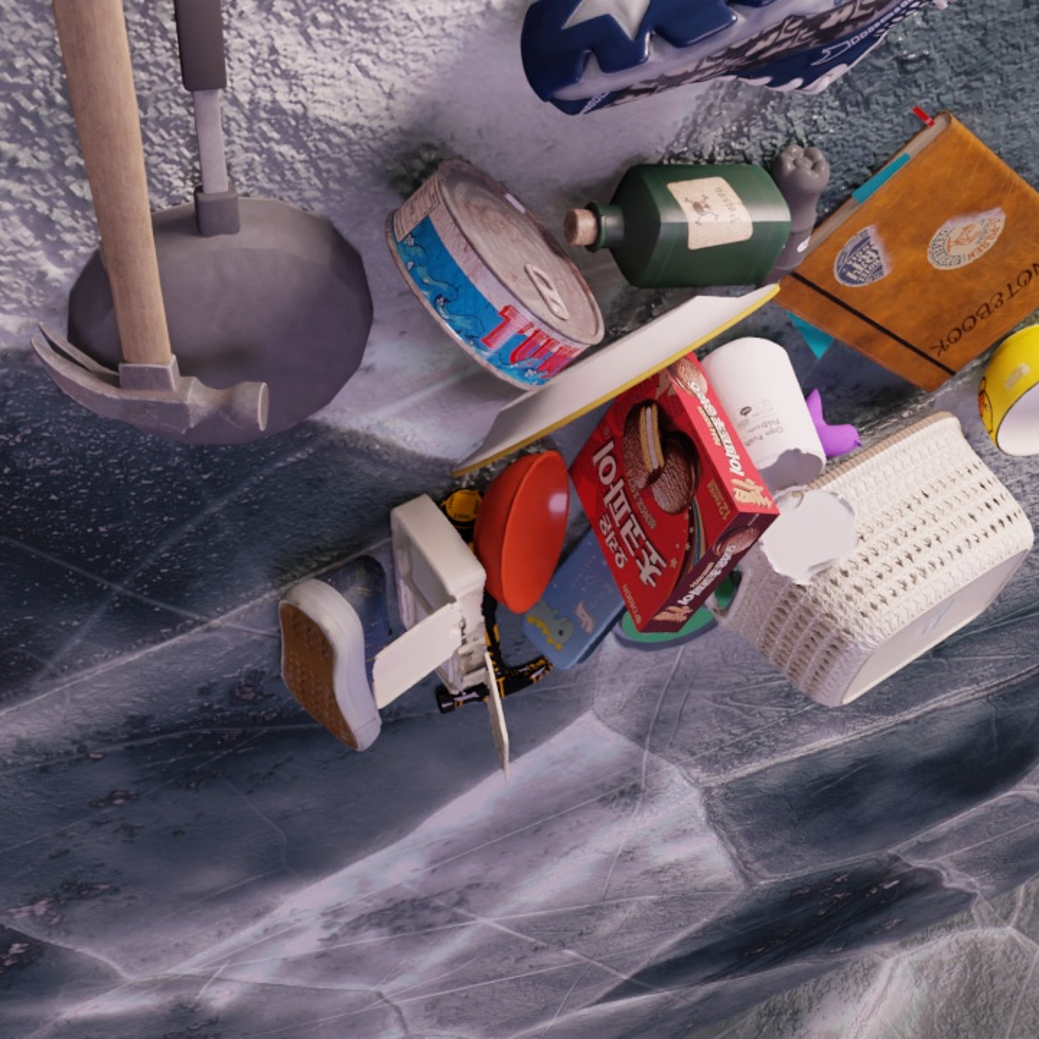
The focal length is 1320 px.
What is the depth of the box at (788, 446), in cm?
94.8
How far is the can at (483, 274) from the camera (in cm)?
73.6
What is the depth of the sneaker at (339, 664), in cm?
106.4
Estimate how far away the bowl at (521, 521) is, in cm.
97.6
